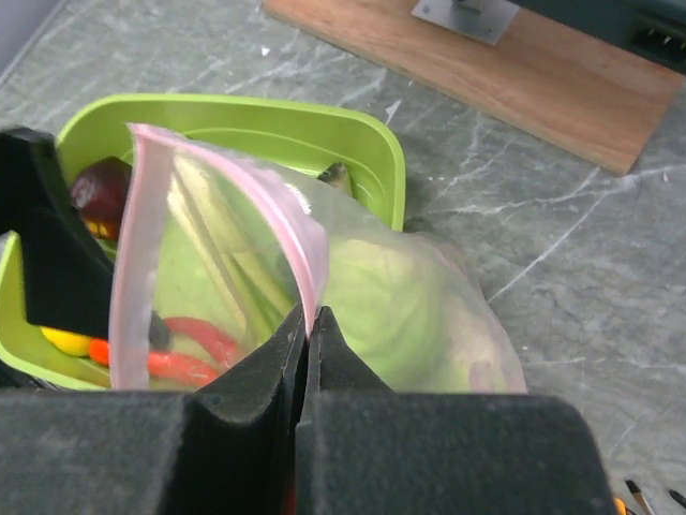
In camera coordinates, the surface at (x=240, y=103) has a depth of 42.7 cm.
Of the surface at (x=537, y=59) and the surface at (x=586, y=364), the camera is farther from the surface at (x=537, y=59).
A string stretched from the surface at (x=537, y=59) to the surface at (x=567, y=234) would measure 18.3 cm.
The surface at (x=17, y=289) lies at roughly 42.4 cm from the camera.
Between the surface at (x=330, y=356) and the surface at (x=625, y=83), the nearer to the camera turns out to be the surface at (x=330, y=356).
